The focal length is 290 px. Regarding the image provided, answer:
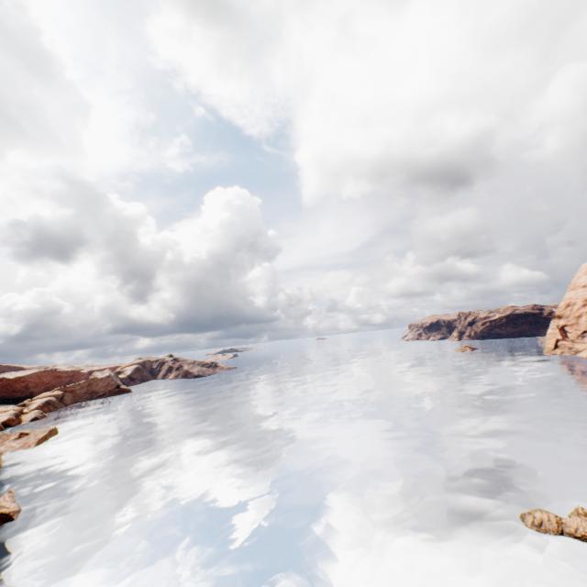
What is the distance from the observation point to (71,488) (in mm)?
35094

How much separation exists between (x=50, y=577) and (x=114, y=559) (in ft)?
13.3

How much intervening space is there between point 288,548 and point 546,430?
34.8 m

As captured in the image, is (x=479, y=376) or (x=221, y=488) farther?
(x=479, y=376)

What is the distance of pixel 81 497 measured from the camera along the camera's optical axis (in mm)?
32562

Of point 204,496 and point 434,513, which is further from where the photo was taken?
point 204,496

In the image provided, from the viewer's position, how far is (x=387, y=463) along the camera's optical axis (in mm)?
32344

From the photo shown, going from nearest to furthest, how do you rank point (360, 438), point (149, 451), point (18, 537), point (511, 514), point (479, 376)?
1. point (511, 514)
2. point (18, 537)
3. point (360, 438)
4. point (149, 451)
5. point (479, 376)

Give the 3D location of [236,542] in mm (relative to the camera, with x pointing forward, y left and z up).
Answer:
(22672, 4428, -19236)

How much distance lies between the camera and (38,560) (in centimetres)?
2312

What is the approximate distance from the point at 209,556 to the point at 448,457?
25504 mm

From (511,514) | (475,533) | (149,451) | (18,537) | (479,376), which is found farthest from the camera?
(479,376)

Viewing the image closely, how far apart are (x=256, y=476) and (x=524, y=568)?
23828mm

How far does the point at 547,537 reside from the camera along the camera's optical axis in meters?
19.7

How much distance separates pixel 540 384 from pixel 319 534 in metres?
56.8

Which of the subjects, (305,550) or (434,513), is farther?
(434,513)

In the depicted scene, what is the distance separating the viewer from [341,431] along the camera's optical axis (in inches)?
1716

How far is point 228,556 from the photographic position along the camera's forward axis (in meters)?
21.3

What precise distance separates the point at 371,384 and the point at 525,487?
4854 cm

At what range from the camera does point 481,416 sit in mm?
43125

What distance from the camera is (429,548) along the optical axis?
19.9m

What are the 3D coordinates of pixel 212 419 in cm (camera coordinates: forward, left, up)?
(5812, 1608, -2498)

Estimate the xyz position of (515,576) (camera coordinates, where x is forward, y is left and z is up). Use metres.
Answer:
(17.19, -12.97, -16.57)
